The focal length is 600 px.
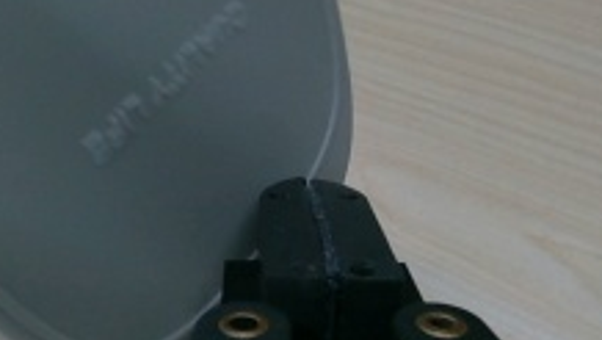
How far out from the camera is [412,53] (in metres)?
0.30

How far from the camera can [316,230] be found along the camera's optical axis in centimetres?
9.1

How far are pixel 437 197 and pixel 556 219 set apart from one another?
45 mm

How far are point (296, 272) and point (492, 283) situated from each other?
15.9cm

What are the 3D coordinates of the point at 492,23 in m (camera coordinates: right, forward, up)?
(0.095, 0.309, 0.073)

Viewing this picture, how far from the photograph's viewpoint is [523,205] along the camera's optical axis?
0.24m

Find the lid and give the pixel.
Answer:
(73, 120)

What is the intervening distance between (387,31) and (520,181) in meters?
0.10

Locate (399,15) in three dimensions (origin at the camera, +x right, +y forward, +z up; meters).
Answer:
(0.050, 0.315, 0.079)

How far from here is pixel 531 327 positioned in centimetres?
21.0

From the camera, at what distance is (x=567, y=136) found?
26.3 centimetres

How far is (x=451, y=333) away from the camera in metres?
0.07

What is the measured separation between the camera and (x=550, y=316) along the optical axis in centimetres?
21.2

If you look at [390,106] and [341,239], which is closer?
[341,239]

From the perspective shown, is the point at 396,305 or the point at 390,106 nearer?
the point at 396,305

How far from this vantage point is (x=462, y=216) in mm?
238

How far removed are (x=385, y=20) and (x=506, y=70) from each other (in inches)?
2.55
